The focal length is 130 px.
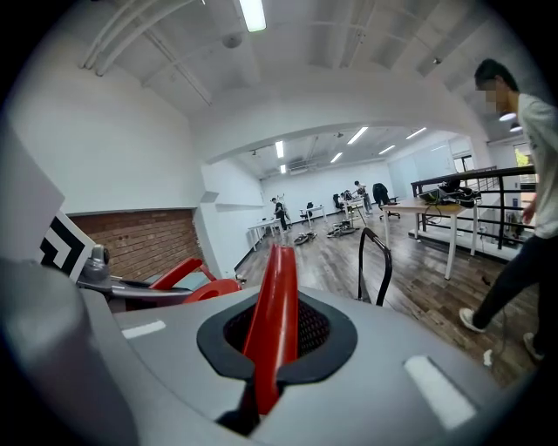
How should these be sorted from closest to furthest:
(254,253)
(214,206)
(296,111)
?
(296,111), (214,206), (254,253)

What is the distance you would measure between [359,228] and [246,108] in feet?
12.525

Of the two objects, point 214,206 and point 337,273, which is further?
point 214,206

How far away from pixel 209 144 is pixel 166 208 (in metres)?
1.206

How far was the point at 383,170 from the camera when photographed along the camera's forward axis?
17.809ft

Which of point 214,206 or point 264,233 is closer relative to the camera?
point 214,206

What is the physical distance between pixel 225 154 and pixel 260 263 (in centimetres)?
223.4

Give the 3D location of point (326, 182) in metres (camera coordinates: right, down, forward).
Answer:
(2.168, -1.768, 5.896)

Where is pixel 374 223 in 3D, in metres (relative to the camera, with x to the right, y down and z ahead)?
(2.797, 0.108, 3.434)

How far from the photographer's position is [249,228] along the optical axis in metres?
3.797

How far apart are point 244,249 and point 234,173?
220.2cm

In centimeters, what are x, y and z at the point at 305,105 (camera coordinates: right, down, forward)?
(37.6, -172.4, 159.7)

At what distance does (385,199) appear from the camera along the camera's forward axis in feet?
10.284

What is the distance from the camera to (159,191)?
1113mm

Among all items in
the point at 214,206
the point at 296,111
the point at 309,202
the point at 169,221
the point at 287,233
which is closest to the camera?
the point at 169,221

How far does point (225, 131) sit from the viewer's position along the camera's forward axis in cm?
171.6

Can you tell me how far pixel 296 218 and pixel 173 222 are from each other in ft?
17.334

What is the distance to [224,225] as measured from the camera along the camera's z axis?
262.6 centimetres

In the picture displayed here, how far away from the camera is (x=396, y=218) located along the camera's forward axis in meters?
3.243

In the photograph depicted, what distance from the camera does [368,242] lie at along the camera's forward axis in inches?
91.38

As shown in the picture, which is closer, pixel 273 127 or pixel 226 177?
pixel 273 127

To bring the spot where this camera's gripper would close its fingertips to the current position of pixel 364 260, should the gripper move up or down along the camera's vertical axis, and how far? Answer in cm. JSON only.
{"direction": "down", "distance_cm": 56.6}

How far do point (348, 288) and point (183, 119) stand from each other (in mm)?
3408

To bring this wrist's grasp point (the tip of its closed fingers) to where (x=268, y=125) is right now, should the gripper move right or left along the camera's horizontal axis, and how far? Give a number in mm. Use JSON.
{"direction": "left", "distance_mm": 163}

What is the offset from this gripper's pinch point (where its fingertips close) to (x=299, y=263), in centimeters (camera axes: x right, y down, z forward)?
(35.4, 75.4, 223.0)

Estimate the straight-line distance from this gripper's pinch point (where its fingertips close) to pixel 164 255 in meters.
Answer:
1.686

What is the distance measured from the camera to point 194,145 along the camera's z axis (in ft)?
5.788
